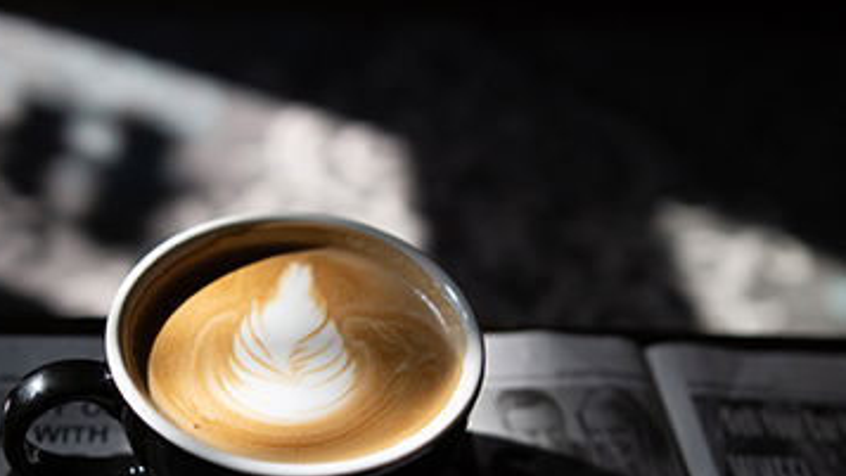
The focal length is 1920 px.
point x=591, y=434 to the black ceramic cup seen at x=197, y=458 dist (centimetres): 15.3
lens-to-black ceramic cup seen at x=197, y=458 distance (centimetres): 45.8
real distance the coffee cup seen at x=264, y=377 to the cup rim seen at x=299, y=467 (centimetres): 4.6
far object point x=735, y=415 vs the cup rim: point x=735, y=415
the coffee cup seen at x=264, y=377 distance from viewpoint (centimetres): 49.9
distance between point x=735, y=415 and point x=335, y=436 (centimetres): 15.3
